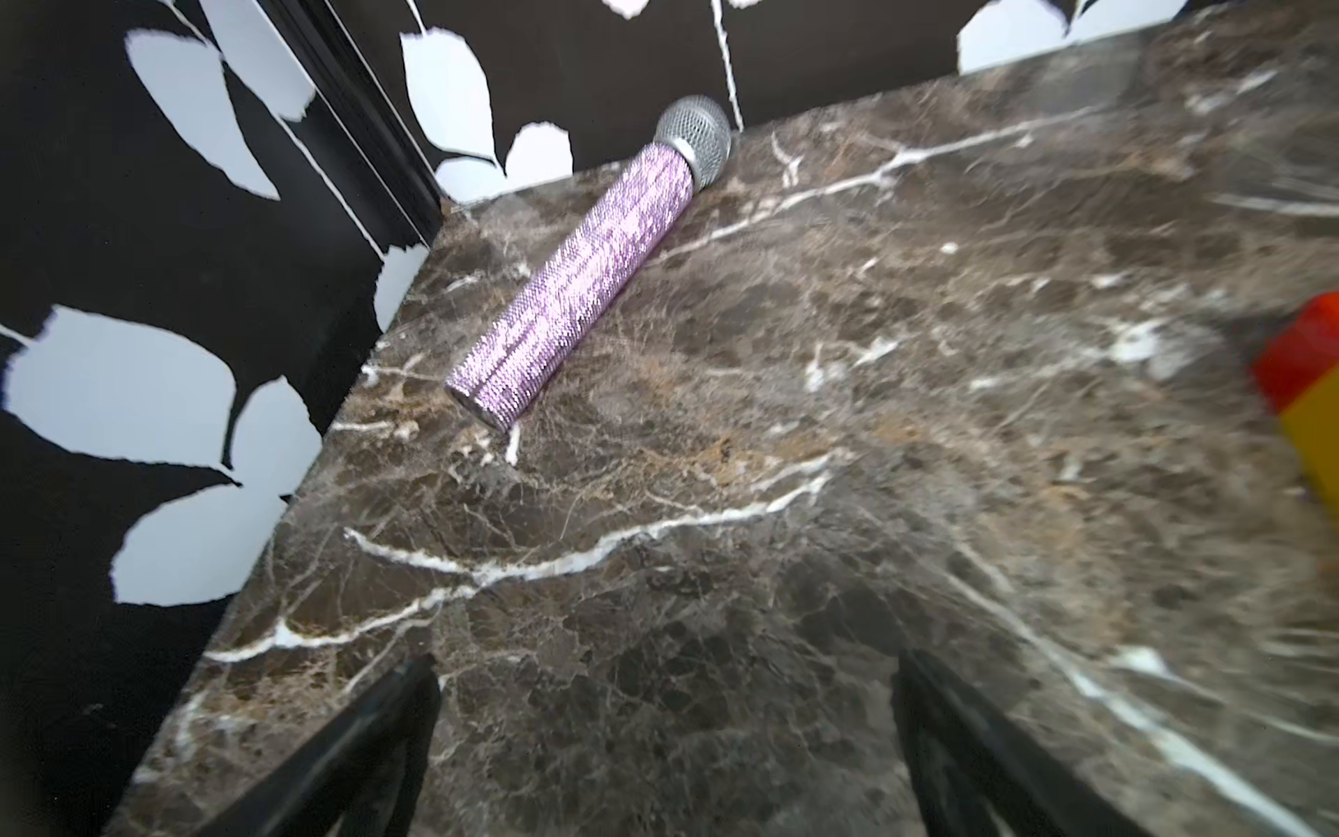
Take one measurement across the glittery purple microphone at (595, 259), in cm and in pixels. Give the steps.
True size: about 3.8 cm
Endpoints: (568, 237), (625, 283)
Size in the image = sqrt((625 - 568)^2 + (283 - 237)^2) = 73 px
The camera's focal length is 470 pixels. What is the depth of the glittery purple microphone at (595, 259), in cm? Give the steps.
Distance from the camera = focal length * true size / size in the image = 470 * 3.8 / 73 = 24.5 cm
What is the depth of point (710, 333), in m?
0.24
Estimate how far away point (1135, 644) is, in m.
0.13
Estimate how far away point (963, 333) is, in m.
0.20
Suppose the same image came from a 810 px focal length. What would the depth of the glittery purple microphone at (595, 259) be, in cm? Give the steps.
Distance from the camera = focal length * true size / size in the image = 810 * 3.8 / 73 = 42.2 cm
